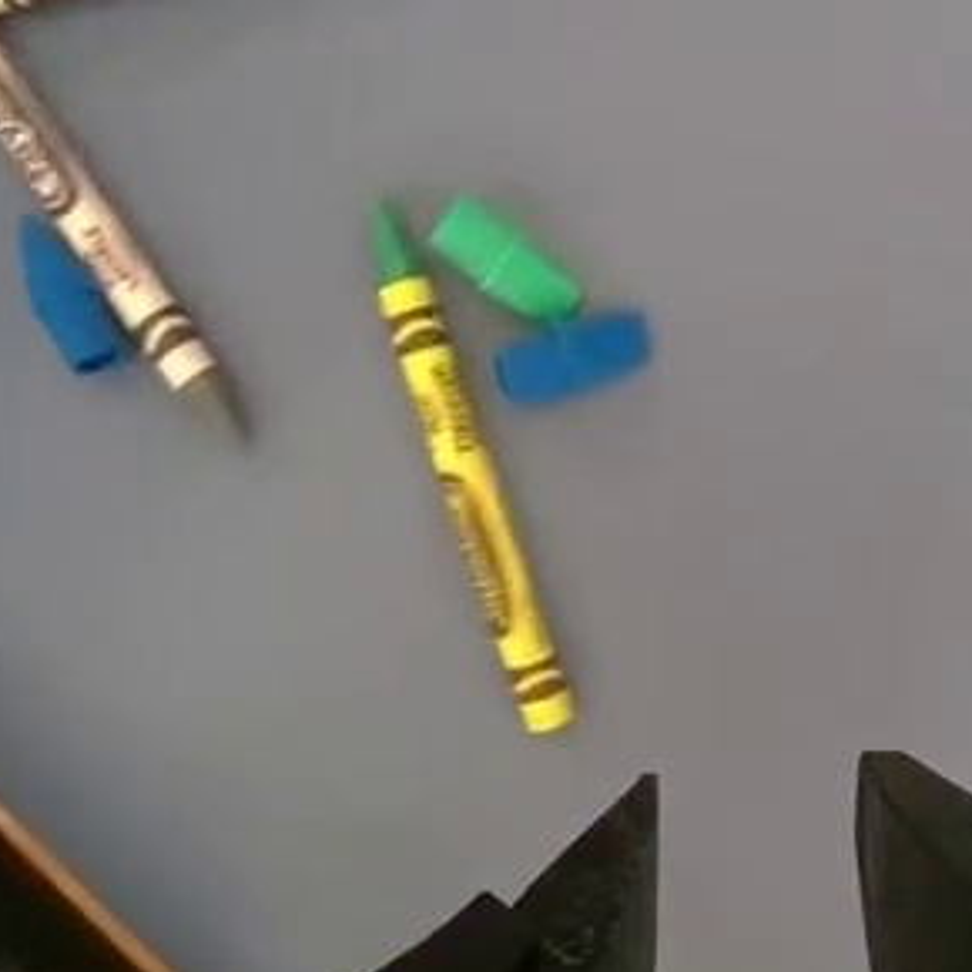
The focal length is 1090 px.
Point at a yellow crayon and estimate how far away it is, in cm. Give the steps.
Position in the image: (460, 454)
Edges: (378, 214), (552, 729)
Size in pixels = √((552 − 378)² + (729 − 214)²) = 544 px
True size ≈ 8.9 cm
Depth = focal length × true size / size in pixels = 1090 × 8.9 / 544 = 17.8 cm
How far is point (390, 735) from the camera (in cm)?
19.6
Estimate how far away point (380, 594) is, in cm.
19.0
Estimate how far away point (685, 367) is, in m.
0.180
